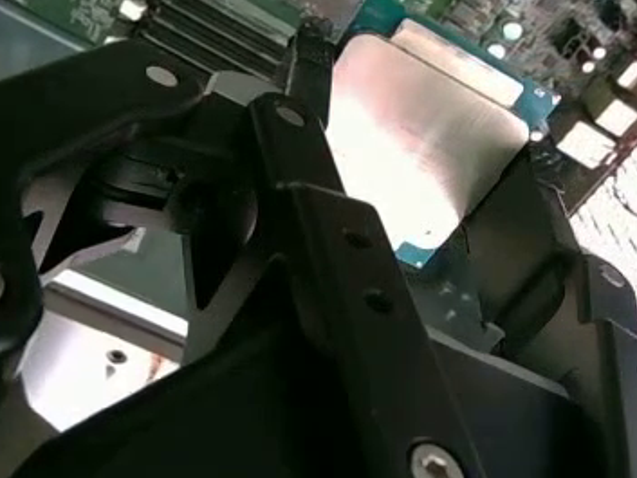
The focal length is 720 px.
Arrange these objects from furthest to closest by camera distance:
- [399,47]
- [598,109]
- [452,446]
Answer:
[598,109], [399,47], [452,446]

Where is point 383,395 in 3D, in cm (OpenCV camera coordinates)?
(0.6, 1.4, 6.8)

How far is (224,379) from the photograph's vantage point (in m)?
0.073

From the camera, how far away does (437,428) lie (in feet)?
0.222

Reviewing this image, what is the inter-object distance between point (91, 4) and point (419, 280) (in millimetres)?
199

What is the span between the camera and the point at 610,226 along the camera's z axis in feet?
1.016

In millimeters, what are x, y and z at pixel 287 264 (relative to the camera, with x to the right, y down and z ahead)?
(-4, 3, 86)

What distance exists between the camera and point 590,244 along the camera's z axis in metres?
0.317

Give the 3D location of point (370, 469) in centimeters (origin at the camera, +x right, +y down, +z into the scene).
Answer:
(0.4, 1.9, 6.2)

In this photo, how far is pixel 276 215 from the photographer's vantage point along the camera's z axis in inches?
3.57

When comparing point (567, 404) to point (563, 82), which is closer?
point (567, 404)

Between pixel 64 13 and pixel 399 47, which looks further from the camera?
pixel 64 13

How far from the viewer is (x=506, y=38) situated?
318 millimetres

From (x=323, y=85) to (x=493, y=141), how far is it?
0.129 feet

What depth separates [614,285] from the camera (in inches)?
4.50

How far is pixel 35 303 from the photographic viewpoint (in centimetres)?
6.8

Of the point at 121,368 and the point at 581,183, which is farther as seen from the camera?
the point at 121,368

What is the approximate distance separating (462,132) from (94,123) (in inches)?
3.03

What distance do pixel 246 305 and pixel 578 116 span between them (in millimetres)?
273

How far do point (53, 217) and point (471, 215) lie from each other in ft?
0.298

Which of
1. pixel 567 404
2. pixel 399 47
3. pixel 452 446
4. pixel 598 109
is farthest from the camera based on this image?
pixel 598 109

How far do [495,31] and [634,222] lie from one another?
0.107 m

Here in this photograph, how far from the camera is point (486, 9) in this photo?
317 millimetres
